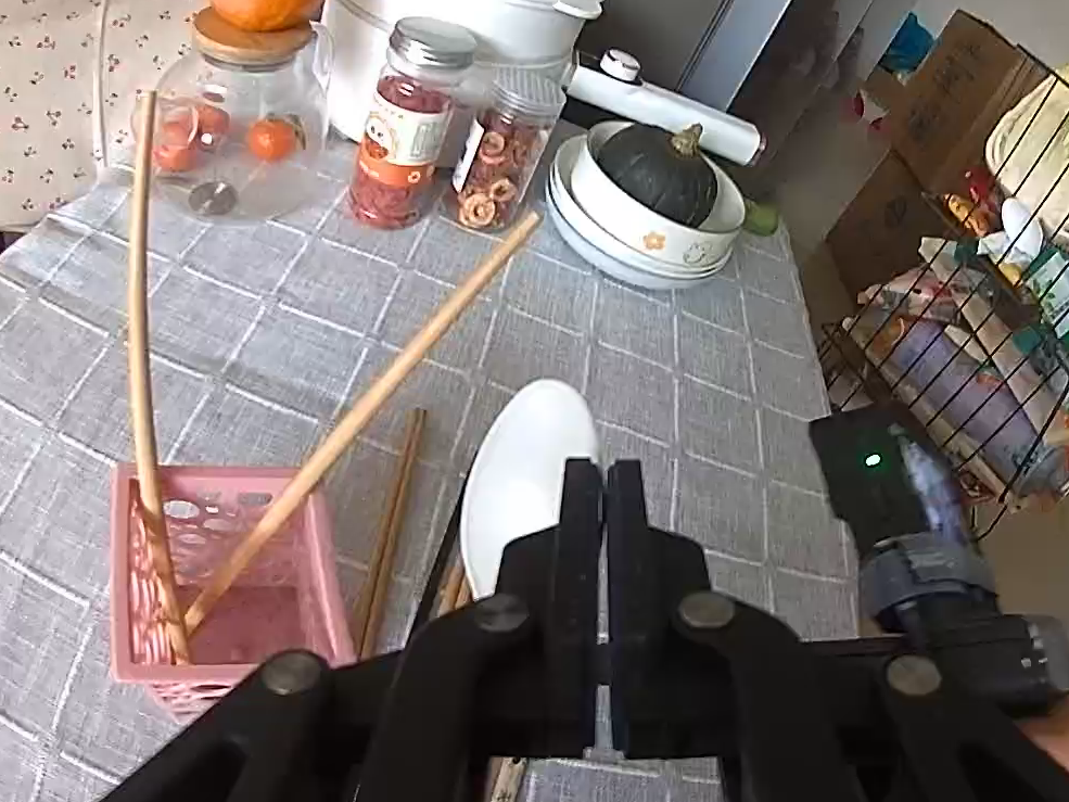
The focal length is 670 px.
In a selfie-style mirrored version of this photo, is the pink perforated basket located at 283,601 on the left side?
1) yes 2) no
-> 2) no
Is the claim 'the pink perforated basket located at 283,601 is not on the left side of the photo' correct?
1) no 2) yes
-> 1) no
